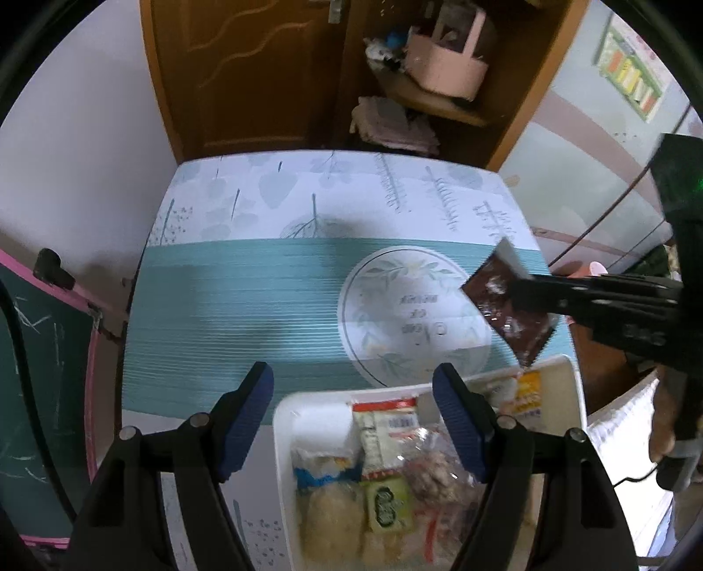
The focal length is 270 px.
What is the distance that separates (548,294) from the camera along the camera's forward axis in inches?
5.07

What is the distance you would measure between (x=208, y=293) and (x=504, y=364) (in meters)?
0.39

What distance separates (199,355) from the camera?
0.27 meters

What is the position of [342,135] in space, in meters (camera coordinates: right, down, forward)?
(-0.034, -0.778, 1.132)

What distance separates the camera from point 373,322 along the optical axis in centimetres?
30.9

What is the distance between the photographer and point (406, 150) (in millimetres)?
849

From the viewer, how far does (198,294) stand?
29.5 centimetres

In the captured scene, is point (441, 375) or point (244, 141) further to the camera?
point (244, 141)

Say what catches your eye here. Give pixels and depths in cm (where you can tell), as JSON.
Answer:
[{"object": "counter", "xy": [245, 308], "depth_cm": 29.6}, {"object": "small brown foil snack packet", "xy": [505, 308], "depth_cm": 15.9}, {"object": "pink-framed chalkboard", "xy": [59, 410]}, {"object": "brown wooden door", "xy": [245, 75]}, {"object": "white wall", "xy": [87, 145]}, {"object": "wooden shelf", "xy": [439, 106], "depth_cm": 53.1}]

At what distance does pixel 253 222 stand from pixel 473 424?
0.35 m

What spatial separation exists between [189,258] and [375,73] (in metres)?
0.72

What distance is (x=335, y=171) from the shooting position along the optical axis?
412 mm

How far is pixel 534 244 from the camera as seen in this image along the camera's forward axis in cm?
41.5

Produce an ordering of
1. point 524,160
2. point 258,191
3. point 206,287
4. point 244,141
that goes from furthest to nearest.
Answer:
point 244,141, point 524,160, point 258,191, point 206,287

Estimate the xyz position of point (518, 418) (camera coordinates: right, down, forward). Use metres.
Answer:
(0.201, 0.144, 0.254)

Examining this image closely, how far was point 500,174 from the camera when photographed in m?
0.66

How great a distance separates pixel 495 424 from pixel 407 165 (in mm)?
473

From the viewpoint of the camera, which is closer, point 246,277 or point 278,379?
point 278,379
